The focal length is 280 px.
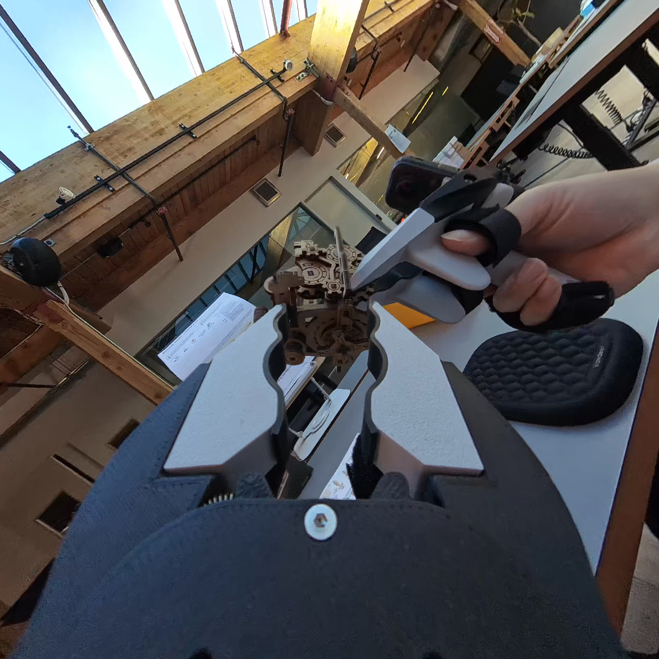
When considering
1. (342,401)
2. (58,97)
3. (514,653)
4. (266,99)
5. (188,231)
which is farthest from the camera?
(188,231)

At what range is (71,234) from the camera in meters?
2.744

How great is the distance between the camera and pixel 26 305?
2.431m

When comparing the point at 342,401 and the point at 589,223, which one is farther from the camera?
the point at 342,401

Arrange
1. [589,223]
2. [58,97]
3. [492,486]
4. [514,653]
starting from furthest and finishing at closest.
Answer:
[58,97] → [589,223] → [492,486] → [514,653]

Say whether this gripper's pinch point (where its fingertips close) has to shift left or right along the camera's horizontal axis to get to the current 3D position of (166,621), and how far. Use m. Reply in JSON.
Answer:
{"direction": "left", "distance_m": 0.023}

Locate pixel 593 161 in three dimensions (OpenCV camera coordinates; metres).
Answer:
(2.190, -1.388, 2.289)

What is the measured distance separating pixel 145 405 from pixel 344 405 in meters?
4.570

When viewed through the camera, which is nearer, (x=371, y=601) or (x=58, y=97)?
(x=371, y=601)

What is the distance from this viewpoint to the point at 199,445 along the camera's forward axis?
0.222ft

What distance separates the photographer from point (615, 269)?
16.1cm

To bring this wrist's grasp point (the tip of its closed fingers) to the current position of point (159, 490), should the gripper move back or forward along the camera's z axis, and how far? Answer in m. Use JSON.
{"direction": "back", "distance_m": 0.094}

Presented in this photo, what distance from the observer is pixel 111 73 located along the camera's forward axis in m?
3.055

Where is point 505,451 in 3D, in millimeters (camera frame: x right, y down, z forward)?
(42, 29, 66)

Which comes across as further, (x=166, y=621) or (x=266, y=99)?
(x=266, y=99)

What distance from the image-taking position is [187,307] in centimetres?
416.3

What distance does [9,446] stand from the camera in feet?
12.120

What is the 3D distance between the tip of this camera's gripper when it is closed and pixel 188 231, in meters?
5.006

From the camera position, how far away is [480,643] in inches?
1.49

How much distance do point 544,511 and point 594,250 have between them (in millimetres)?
181

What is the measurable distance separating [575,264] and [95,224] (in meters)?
3.823

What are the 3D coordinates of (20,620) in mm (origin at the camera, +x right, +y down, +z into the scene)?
(-1552, 1462, 1390)

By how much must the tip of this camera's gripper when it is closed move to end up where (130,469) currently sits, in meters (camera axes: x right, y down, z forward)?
(-0.045, 0.046, -0.090)

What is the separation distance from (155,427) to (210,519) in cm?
3.3

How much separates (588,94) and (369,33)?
5.445 metres

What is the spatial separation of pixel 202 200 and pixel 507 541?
5308 millimetres

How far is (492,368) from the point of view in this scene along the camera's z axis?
352 mm
